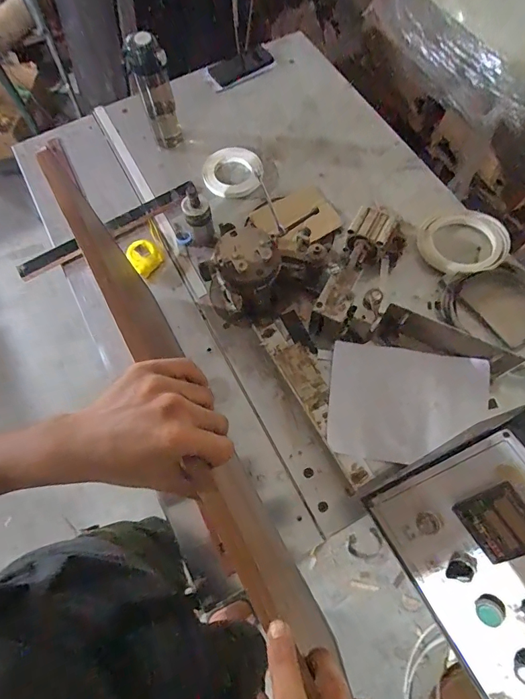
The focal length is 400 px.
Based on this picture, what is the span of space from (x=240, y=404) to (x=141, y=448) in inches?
17.91

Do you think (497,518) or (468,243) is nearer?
(497,518)

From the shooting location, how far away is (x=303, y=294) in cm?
79.8

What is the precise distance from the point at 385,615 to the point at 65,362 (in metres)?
1.68

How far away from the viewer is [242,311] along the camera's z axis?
822 mm

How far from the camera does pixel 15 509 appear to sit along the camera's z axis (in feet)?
5.10

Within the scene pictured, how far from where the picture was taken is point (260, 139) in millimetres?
1029

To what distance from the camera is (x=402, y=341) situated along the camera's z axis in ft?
2.46

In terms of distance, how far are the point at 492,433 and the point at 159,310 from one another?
2.097ft

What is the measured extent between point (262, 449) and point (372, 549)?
3.061 feet

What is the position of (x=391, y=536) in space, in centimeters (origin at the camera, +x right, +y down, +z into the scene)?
(17.3, 25.0, 53.2)

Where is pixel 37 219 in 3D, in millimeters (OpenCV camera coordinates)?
(-1129, -653, 2001)

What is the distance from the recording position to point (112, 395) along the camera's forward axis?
0.33 m

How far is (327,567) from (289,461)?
0.91 metres

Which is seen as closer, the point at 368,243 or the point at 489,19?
the point at 368,243

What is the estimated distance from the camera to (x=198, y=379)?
0.36 m

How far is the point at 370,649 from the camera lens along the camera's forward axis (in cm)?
130.5

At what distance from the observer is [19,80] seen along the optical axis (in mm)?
1768

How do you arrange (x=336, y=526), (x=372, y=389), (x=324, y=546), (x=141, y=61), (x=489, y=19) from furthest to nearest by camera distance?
(x=324, y=546) → (x=489, y=19) → (x=141, y=61) → (x=372, y=389) → (x=336, y=526)

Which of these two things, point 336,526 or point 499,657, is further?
point 336,526

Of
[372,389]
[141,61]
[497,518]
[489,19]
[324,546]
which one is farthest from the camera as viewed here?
[324,546]

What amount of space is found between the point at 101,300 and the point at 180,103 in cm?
61.3

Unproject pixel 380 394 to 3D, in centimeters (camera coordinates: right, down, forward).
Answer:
(22.5, 8.6, 75.8)
